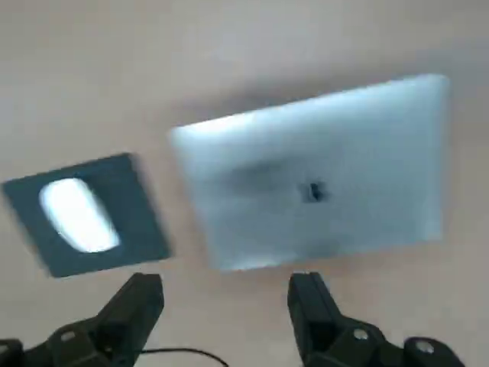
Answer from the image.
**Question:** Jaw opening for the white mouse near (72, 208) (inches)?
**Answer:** 4.6 in.

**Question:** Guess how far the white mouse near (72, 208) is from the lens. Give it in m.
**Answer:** 0.402 m.

